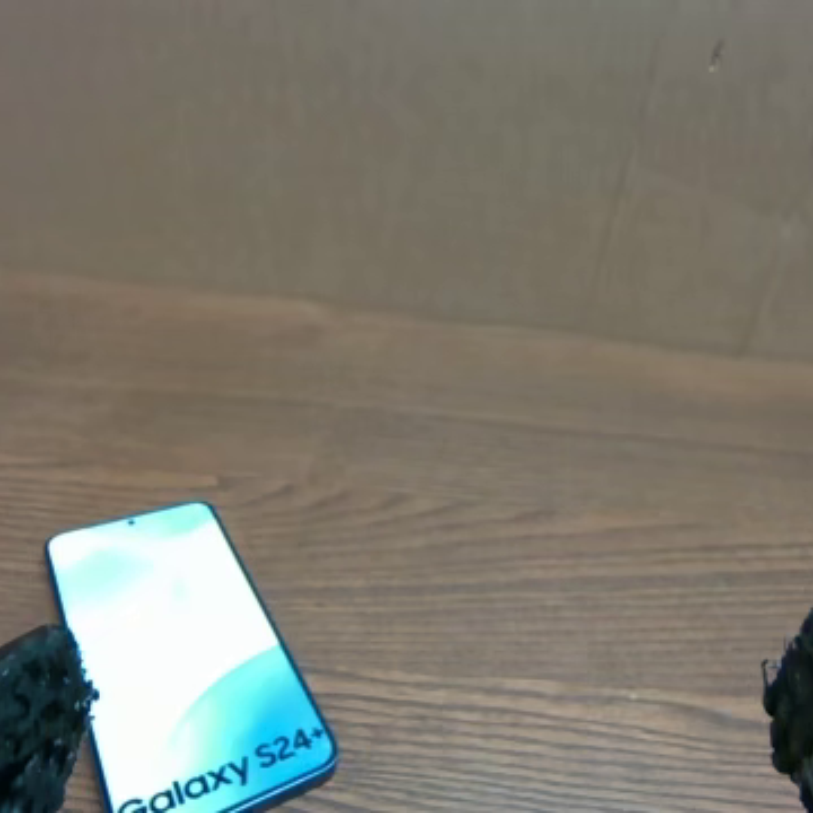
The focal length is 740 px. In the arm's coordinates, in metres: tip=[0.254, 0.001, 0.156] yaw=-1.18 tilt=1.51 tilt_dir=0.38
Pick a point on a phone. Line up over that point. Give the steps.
Phone: pixel (213, 744)
Where the gripper would land: below the picture
Gap right in the picture ≈ -0.055 m
Gap up in the picture ≈ 0.094 m
Picture right, in the arm's axes = (cos(yaw), sin(yaw)) = (cos(-1.18), sin(-1.18)) = (0.381, -0.925)
Picture up, in the arm's axes = (-sin(yaw), cos(yaw)) = (0.925, 0.381)
Move = gap right × picture right + gap up × picture up = -0.055 × (0.381, -0.925) + 0.094 × (0.925, 0.381) = (0.066, 0.087) m
New position = tip + move = (0.254, 0.001) + (0.066, 0.087) = (0.320, 0.088) m
Distance to move = √(0.066² + 0.087²) = 0.109 m
Already lined up (within 0.02 m)? 0.109 ≥ 0.02, so no
